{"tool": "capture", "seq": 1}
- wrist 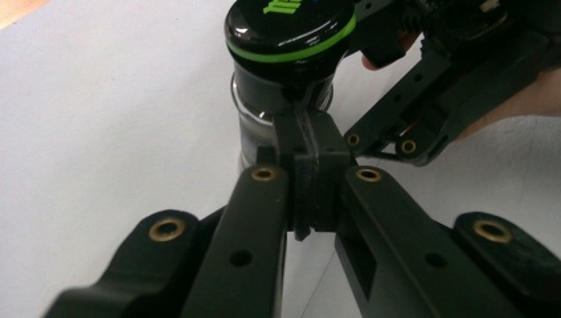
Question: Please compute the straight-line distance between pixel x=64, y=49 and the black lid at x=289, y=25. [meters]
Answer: 0.220 metres

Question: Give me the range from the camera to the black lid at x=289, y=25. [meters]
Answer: 0.084 metres

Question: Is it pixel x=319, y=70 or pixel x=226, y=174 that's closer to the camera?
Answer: pixel x=319, y=70

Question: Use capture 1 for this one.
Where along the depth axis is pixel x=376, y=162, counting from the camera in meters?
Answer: 0.194 metres

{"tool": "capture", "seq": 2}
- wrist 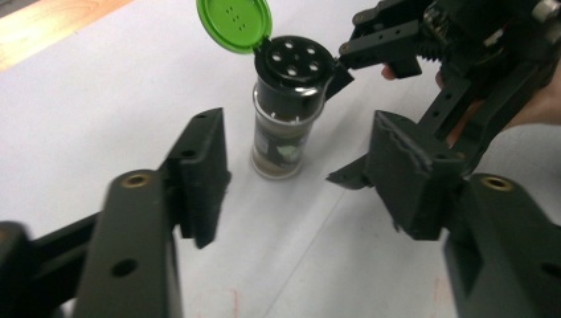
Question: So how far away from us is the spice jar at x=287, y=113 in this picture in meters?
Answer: 0.152 metres

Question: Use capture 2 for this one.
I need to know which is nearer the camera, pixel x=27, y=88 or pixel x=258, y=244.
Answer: pixel x=258, y=244

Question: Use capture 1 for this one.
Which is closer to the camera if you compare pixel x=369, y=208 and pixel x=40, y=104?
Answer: pixel x=369, y=208

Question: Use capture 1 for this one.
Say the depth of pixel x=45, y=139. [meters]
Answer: 0.185 metres

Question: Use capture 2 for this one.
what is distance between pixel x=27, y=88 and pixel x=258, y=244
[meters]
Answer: 0.237 metres

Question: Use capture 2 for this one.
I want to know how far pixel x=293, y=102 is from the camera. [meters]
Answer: 0.143 metres

